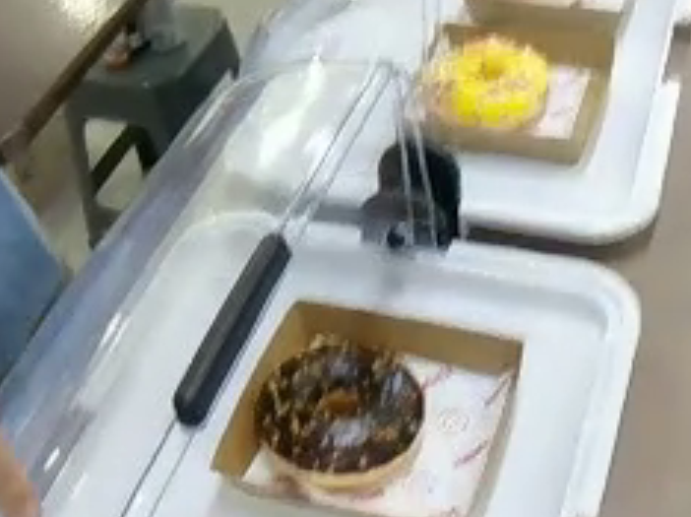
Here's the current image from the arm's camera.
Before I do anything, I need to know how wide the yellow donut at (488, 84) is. 3.4 inches
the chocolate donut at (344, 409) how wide 3.6 inches
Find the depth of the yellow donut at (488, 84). 30.3 inches
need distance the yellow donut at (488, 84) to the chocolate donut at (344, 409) 11.9 inches
